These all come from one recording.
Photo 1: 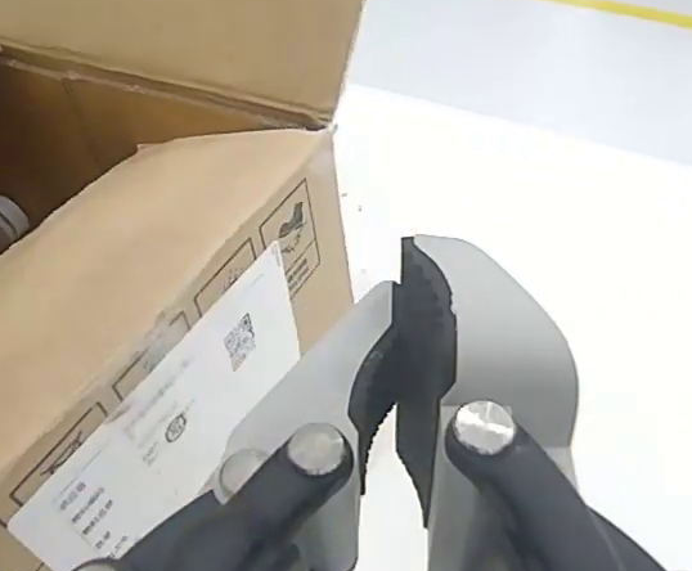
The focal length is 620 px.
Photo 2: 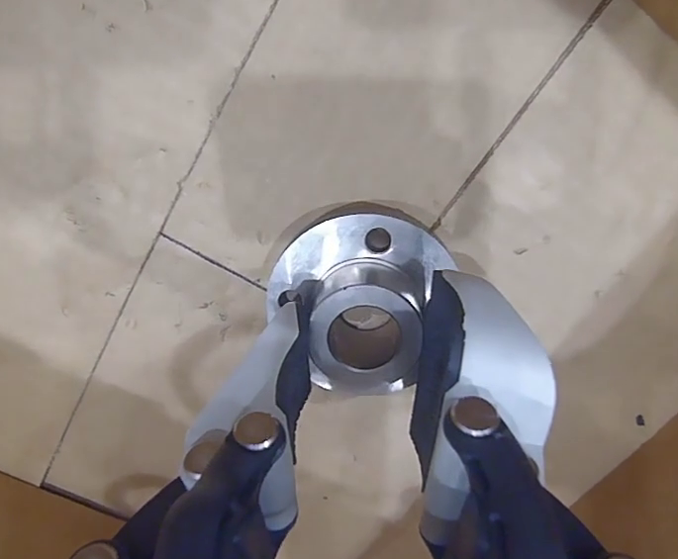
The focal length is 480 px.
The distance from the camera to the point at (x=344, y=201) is 4.9in.
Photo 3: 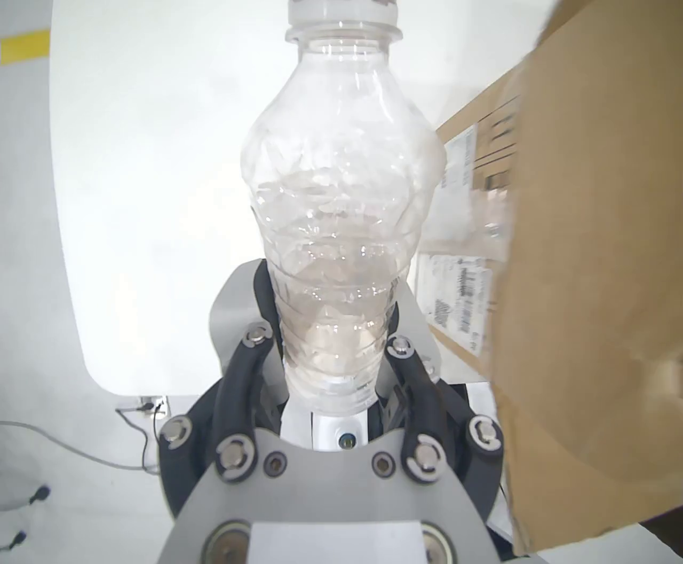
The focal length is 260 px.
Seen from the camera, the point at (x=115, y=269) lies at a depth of 12.1in.
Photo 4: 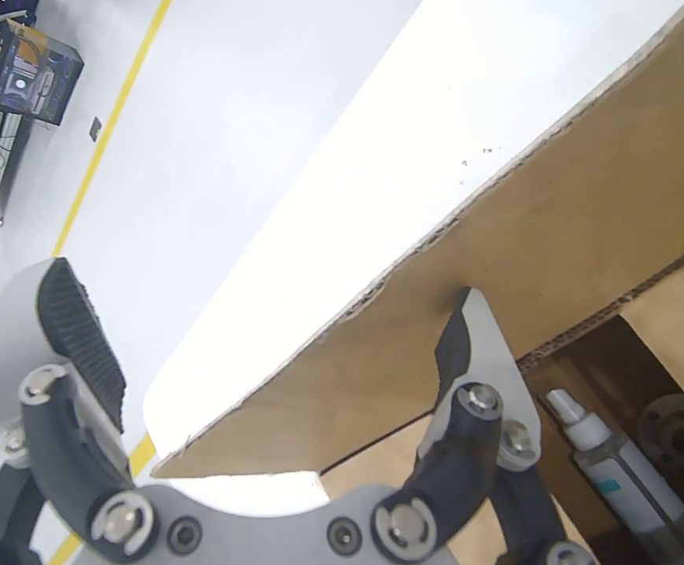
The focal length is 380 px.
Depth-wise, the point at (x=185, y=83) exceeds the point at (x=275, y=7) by 8.9in.
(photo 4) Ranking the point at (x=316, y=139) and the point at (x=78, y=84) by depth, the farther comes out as the point at (x=78, y=84).
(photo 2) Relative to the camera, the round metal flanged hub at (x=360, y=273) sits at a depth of 4.9in.
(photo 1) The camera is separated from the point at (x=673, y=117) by 61.2in.
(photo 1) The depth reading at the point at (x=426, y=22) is 78.7in.
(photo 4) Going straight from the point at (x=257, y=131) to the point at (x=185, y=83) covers 21.0in.
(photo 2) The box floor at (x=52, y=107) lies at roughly 4.6in from the camera.
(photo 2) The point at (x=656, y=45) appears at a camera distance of 4.3in.
